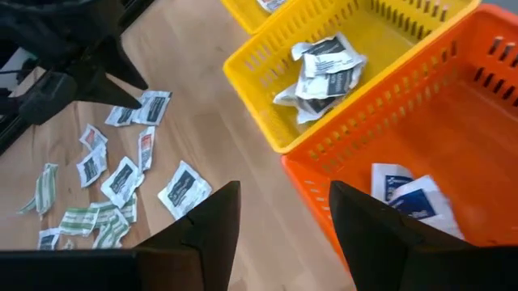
Input: Pushed sideways the short way to the frame's border, which border does the orange tray at (453, 138) hit, right or left?
A) right
B) left
Output: A
Input: Suppose a robot must pull the orange tray at (453, 138), not push it, so it lines up with the image centre. Which side of the orange tray at (453, 138) should the gripper hold, left or right?
A) left
B) right
Output: A
